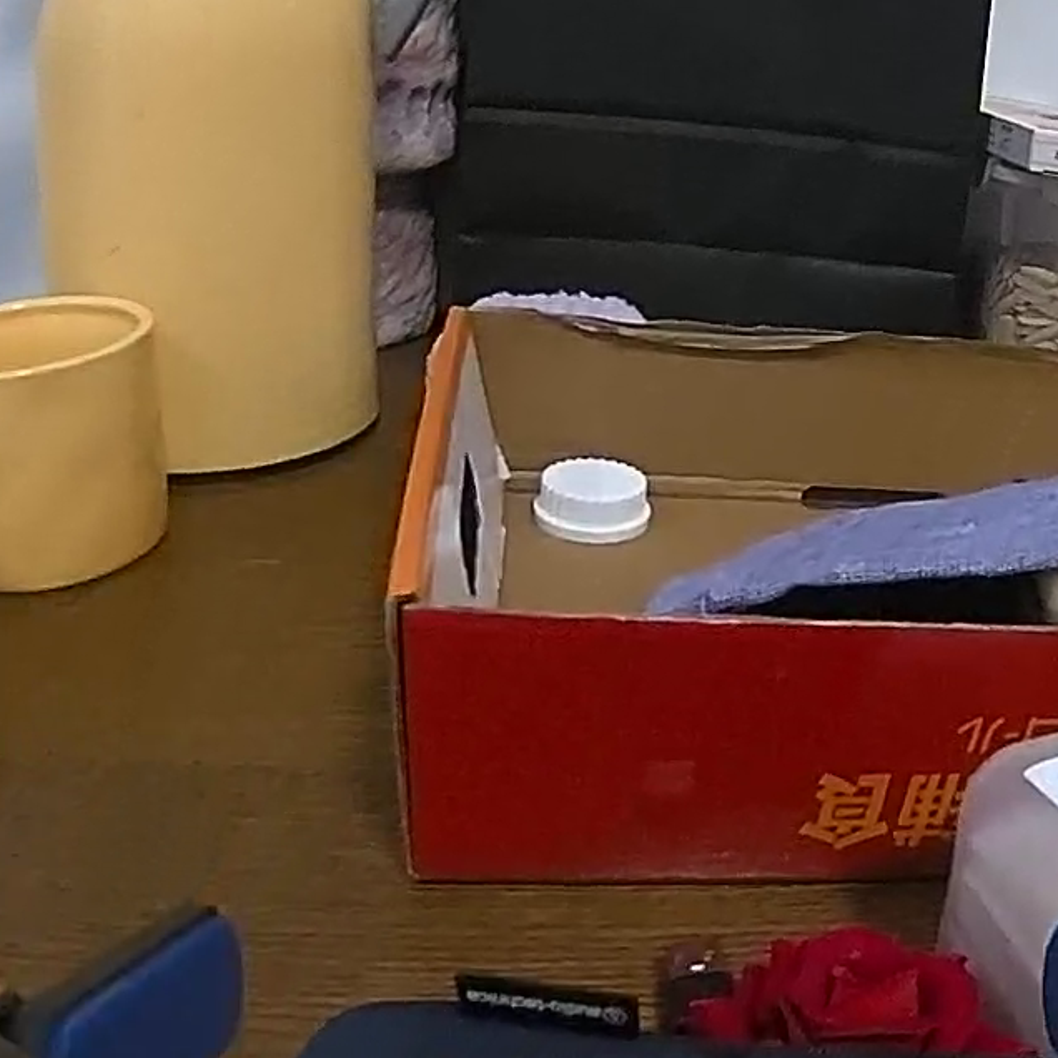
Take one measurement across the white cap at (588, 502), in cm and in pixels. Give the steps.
Actual span ≈ 4.1 cm
Edges: (533, 502), (651, 502)
Span in pixels = 651 - 533 = 118 px
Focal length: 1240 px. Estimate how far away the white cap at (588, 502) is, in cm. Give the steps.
Distance = focal length * actual span / span in pixels = 1240 * 4.1 / 118 = 43.1 cm
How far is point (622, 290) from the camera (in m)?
0.601
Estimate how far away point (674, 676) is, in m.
0.244
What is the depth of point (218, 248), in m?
0.419
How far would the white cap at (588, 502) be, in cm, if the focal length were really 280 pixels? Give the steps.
Distance = focal length * actual span / span in pixels = 280 * 4.1 / 118 = 9.7 cm
